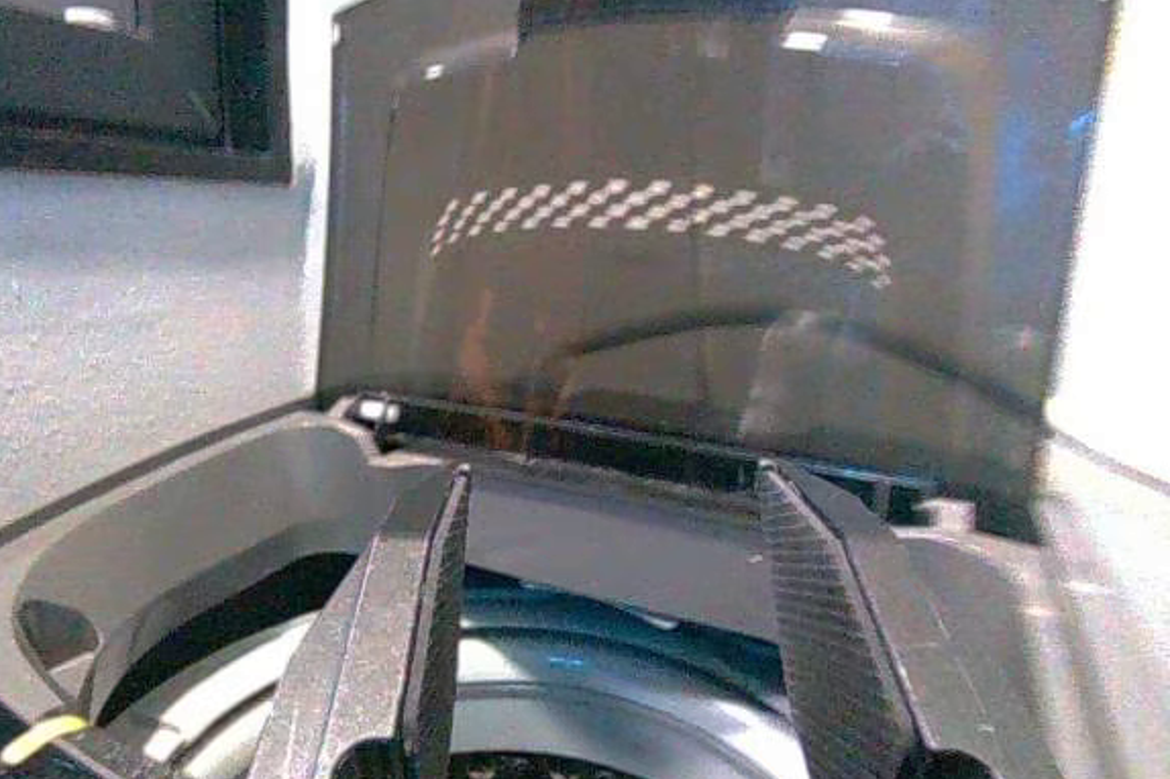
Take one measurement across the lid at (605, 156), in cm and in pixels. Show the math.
True span ≈ 41.4 cm
Edges: (335, 119), (1074, 222)
Span in the image = √((1074 - 335)² + (222 - 119)²) = 746 px
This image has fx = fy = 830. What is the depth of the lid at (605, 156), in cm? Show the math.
Depth = focal length × true span / span in the image = 830 × 41.4 / 746 = 46.1 cm
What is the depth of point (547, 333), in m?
0.49
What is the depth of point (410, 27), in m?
0.50
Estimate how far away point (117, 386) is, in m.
0.61
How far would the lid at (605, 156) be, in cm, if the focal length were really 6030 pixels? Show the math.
Depth = focal length × true span / span in the image = 6030 × 41.4 / 746 = 334.6 cm
